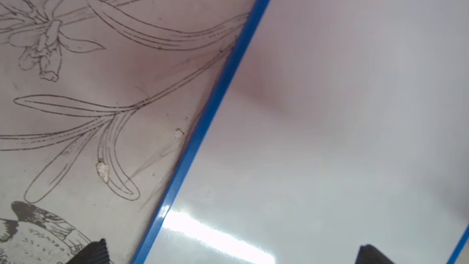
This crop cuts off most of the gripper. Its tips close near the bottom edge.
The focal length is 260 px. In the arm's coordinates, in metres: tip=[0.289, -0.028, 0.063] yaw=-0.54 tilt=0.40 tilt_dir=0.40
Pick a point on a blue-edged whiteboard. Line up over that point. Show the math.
Blue-edged whiteboard: at (377, 101)
Going straight down, the gripper lands at: (211, 195)
Offset right in the picture ~ 0.103 m
Offset up in the picture ~ 0.046 m
Picture right, in the arm's axes = (cos(yaw), sin(yaw)) = (cos(-0.54), sin(-0.54)) = (0.858, -0.514)
Picture up, in the arm's axes = (-sin(yaw), cos(yaw)) = (0.514, 0.858)
Move = offset right * picture right + offset up * picture up = 0.103 * (0.858, -0.514) + 0.046 * (0.514, 0.858) = (0.112, -0.013) m
New position = tip + move = (0.289, -0.028) + (0.112, -0.013) = (0.401, -0.041) m
Length of the move = sqrt(0.112**2 + (-0.013)**2) = 0.113 m
Lined up to begin with (within 0.02 m)? 0.113 >= 0.02, so no
